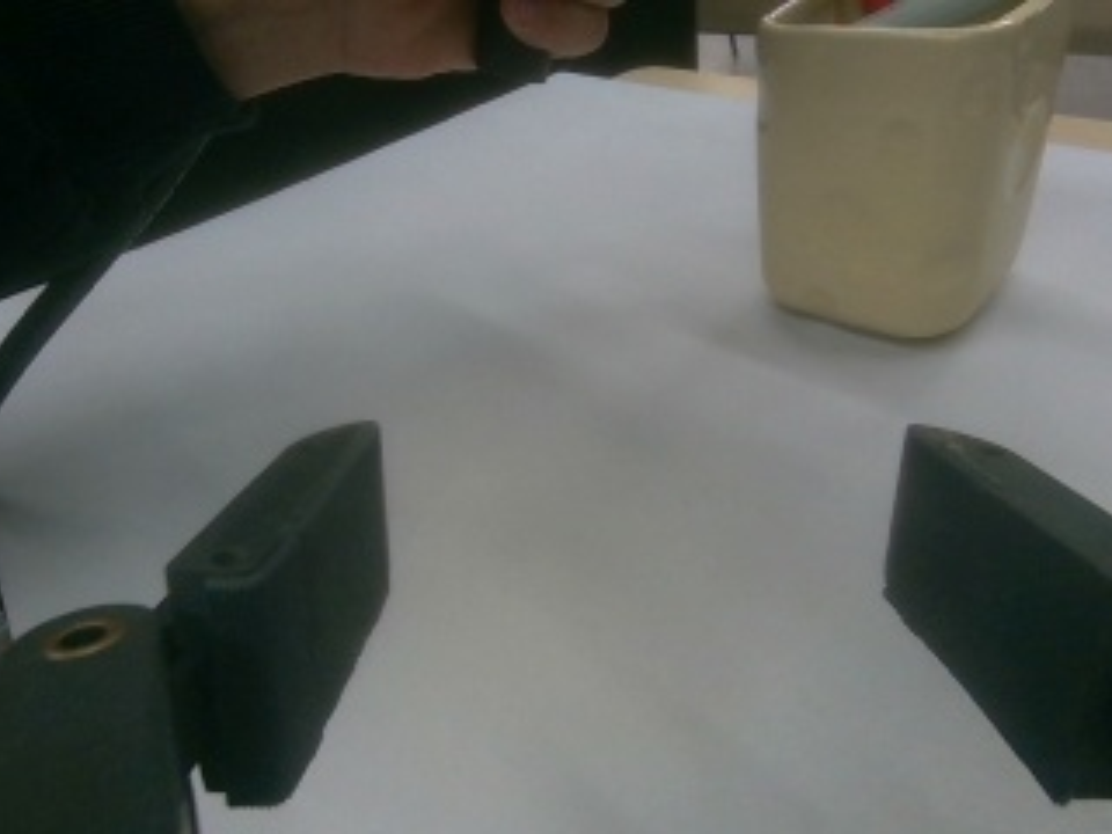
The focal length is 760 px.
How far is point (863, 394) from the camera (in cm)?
26.8
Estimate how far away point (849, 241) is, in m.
0.270
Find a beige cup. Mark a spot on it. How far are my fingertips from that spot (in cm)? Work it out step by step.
Where the fingertips would meet: pixel (628, 461), depth ≈ 11.2 cm
Beige cup: pixel (905, 112), depth ≈ 23.2 cm
Ahead = object depth - fingertip depth = 23.2 - 11.2 = 12.0 cm
Right of the fingertips ≈ 9.5 cm
Down from the fingertips ≈ -10.1 cm
Distance = √(ahead² + right² + down²) = √(12.0² + 9.5² + (-10.1)²) = 18.3 cm
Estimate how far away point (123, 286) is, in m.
0.445
